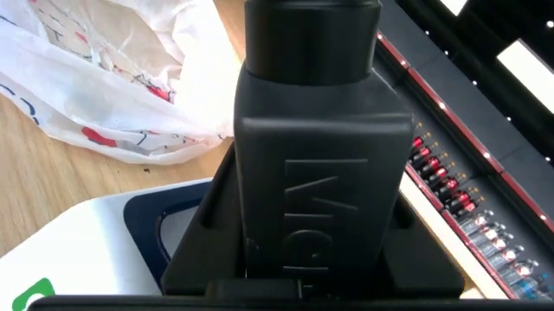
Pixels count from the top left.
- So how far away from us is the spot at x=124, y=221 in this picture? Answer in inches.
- 4.2 in.
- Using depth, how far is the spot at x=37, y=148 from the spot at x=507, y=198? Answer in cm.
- 223.9 cm.
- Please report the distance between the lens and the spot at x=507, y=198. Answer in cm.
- 172.6 cm.
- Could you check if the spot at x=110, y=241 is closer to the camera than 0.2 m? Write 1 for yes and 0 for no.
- 1
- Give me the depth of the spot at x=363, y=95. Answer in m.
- 0.061 m.
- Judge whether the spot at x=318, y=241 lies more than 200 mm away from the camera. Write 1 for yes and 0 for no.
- 0
